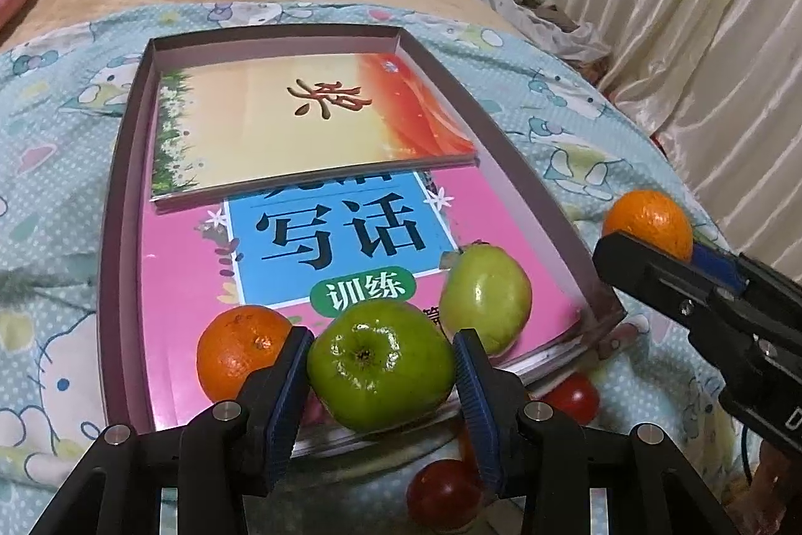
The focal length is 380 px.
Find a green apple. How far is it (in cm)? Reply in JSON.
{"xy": [381, 366], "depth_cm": 9.7}
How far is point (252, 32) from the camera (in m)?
0.27
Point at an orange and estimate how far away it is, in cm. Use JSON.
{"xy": [236, 351], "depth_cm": 11.4}
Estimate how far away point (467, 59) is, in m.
0.37
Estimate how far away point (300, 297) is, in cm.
16.9
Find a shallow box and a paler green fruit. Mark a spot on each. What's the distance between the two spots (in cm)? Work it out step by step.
Shallow box: at (112, 211), depth ~ 14.4 cm
Paler green fruit: at (485, 299), depth ~ 14.9 cm
Difference across the image ~ 17.0 cm
Depth difference = 14.9 - 14.4 = 0.5 cm
Straight-line distance = sqrt(difference across the image**2 + depth difference**2) = sqrt(17.0**2 + 0.5**2) = 17.0 cm
